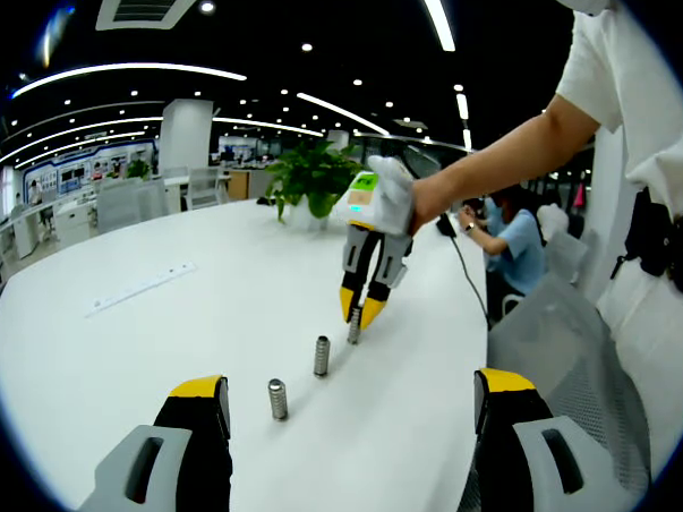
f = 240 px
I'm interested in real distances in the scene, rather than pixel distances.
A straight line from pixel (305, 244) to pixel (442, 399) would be 21 inches long.
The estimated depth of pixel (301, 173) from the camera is 27 inches.
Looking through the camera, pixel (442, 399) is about 9 inches away.
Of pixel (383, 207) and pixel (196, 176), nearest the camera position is pixel (383, 207).
